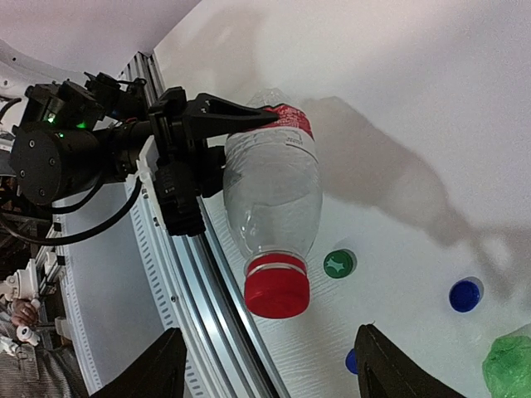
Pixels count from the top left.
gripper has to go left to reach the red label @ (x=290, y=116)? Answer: No
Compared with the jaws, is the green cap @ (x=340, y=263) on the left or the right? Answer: Right
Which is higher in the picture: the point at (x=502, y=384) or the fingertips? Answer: The fingertips
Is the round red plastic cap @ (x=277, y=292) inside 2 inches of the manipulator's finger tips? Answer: Yes
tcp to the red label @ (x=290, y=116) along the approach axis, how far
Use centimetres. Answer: Approximately 16.5 centimetres
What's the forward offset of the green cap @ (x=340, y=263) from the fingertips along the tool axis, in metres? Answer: Approximately 0.161 metres
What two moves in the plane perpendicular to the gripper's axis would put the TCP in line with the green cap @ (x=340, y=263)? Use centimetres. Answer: Right: 7.5 centimetres; down: 9.0 centimetres
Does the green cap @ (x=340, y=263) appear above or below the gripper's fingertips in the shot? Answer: Above
